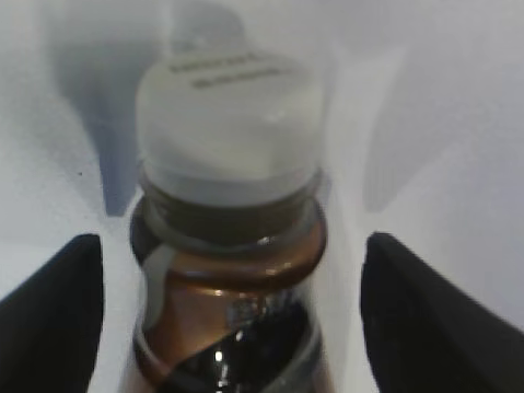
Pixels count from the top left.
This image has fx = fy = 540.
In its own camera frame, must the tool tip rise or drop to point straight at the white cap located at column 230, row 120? Up
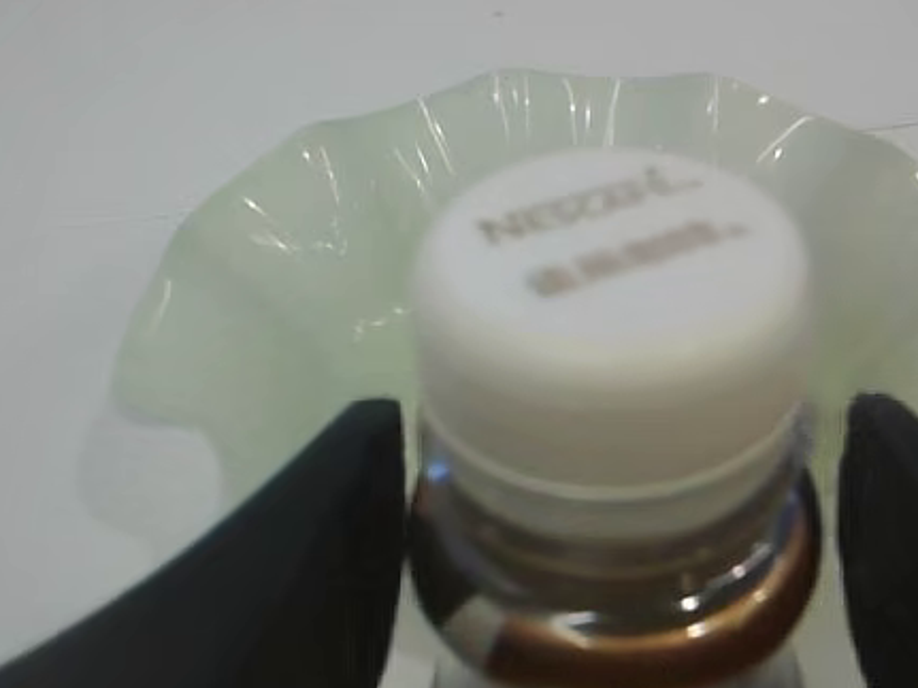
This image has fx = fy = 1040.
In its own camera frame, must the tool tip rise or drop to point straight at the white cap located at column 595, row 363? Up
